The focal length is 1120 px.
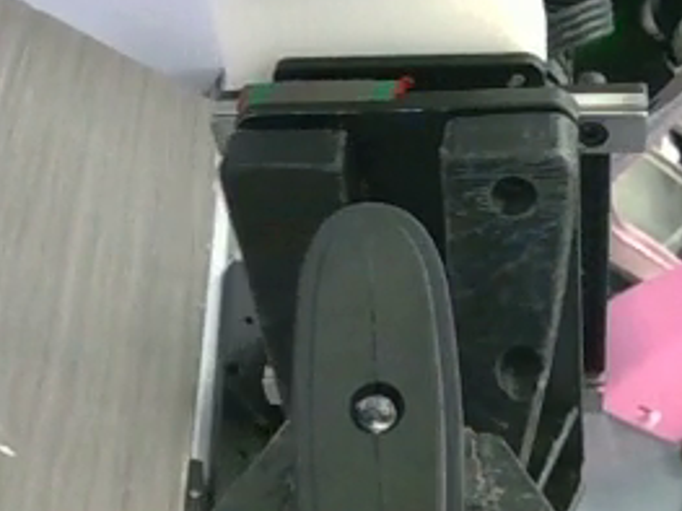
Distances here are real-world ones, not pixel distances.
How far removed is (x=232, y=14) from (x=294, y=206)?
3.5 centimetres

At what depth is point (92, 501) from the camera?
558mm

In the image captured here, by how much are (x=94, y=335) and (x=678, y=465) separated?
1.609ft

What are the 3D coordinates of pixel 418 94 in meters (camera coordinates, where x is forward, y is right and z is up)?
(0.197, 0.014, 0.028)

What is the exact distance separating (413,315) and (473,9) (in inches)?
3.88

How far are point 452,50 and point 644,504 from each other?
689 millimetres

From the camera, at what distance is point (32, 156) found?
0.690 meters

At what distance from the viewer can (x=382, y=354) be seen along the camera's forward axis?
10.1 cm

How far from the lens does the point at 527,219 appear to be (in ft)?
0.615

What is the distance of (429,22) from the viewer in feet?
0.627

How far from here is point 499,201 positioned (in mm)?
189

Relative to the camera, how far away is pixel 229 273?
0.721 meters

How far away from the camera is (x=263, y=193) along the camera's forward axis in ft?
0.635

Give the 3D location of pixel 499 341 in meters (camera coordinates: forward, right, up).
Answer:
(0.193, 0.028, -0.015)

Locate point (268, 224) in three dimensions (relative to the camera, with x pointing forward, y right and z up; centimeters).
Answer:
(19.7, -1.2, 0.5)

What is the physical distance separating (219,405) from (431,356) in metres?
0.551

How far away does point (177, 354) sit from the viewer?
65.8 cm

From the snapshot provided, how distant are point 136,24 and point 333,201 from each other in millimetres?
666
